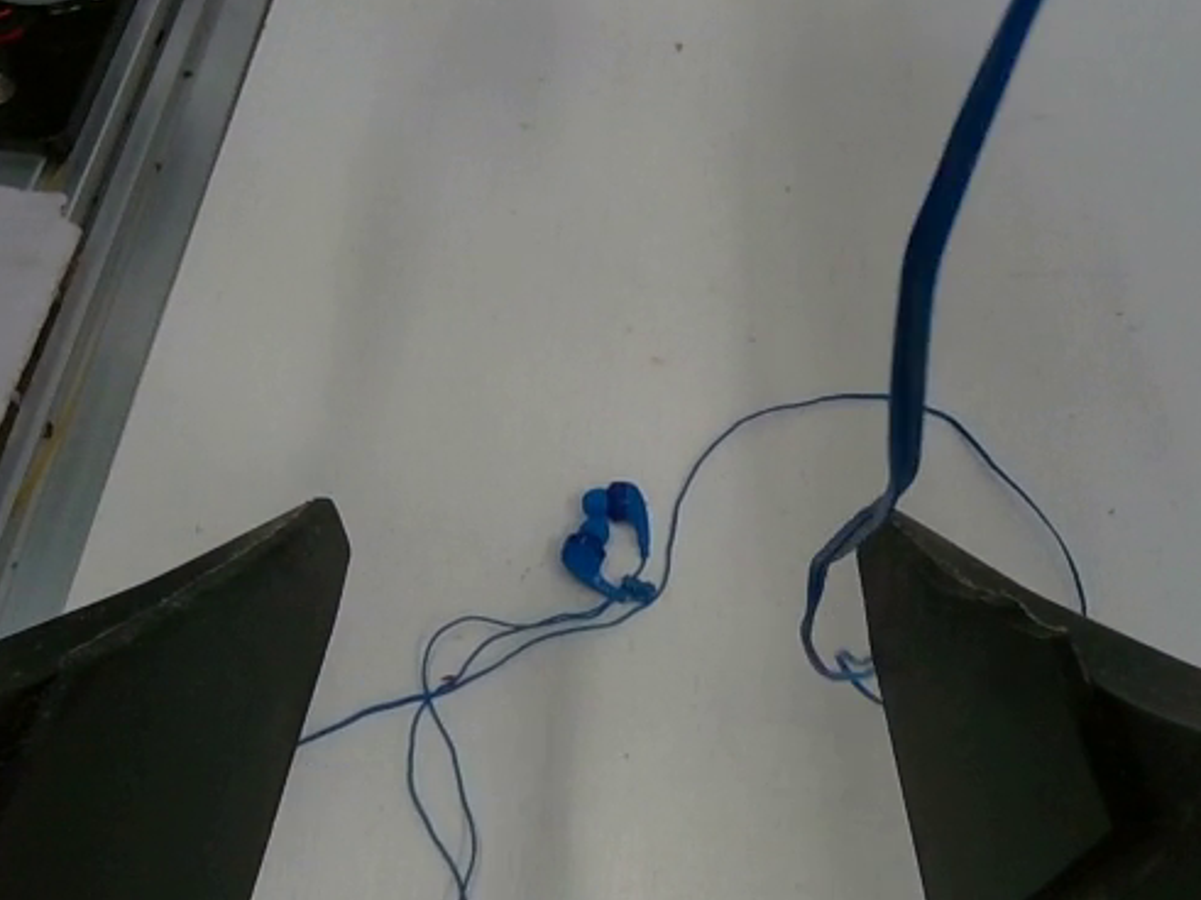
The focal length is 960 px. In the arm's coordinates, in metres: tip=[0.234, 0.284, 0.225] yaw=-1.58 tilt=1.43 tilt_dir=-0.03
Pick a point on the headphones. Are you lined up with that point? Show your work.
Headphones: at (620, 502)
Where the gripper would land if it went straight down: (497, 777)
Gap right in the image ≈ 0.037 m
Gap up in the image ≈ 0.100 m
Image right, in the arm's axes = (cos(yaw), sin(yaw)) = (cos(-1.58), sin(-1.58)) = (-0.009, -1.000)
Image up, in the arm's axes = (-sin(yaw), cos(yaw)) = (1.000, -0.009)
Move = gap right × image right + gap up × image up = 0.037 × (-0.009, -1.000) + 0.100 × (1.000, -0.009) = (0.100, -0.038) m
Target = tip + move = (0.234, 0.284) + (0.100, -0.038) = (0.334, 0.246) m
Length of the move = √(0.100² + (-0.038)²) = 0.107 m
Lined up (within 0.02 m)? 0.107 ≥ 0.02, so no
